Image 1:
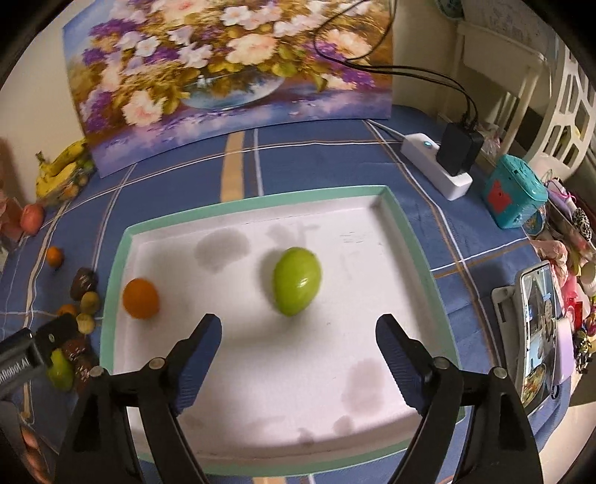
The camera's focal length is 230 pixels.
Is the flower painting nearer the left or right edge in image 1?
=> Left.
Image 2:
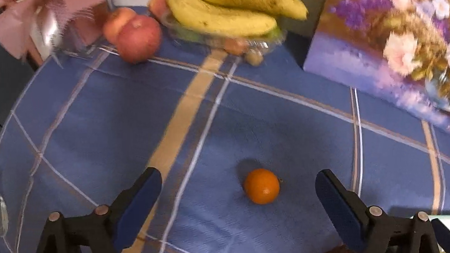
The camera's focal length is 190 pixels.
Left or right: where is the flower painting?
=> Right.
